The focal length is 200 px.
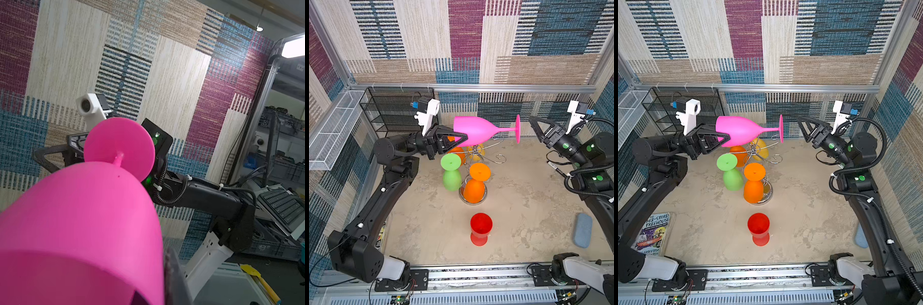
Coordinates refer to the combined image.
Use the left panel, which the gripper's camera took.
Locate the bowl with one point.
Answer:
(70, 233)

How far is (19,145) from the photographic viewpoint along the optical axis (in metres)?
0.71

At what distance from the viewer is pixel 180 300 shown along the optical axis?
6.7 cm

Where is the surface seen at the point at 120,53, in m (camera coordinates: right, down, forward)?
(-0.107, -0.307, 0.663)

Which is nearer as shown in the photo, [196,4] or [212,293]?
[196,4]

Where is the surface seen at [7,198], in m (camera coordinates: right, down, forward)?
(-0.508, 0.148, 0.750)

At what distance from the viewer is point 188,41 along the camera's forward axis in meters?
0.68

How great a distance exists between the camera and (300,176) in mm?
2305

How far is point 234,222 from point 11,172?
0.73 metres

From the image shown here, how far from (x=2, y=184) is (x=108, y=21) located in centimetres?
62.6

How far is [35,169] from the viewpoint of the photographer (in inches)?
28.98

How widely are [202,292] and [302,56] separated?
0.86 meters

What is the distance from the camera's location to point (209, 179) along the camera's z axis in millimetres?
851

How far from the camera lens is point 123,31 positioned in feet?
2.12

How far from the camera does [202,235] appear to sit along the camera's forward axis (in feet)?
3.04

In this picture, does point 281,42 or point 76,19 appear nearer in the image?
point 76,19

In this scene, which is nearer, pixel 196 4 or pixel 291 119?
pixel 196 4

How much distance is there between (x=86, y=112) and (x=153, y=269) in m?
0.33
